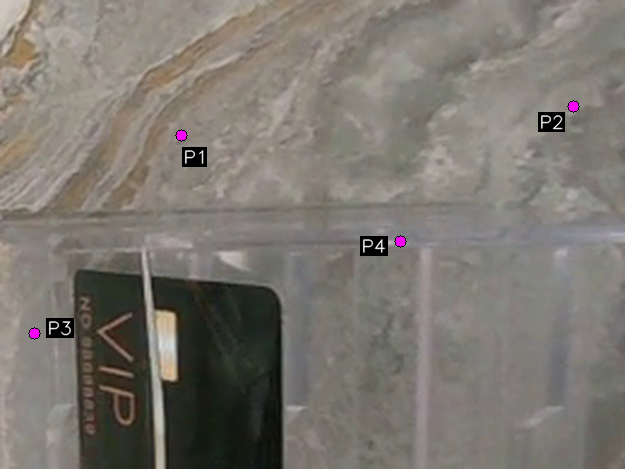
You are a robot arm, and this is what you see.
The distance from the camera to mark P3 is 0.170 meters.
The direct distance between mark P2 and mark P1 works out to 0.073 meters.
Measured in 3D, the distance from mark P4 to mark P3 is 0.071 meters.
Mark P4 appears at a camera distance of 0.182 meters.
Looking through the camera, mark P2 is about 0.187 meters away.
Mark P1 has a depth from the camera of 0.174 meters.
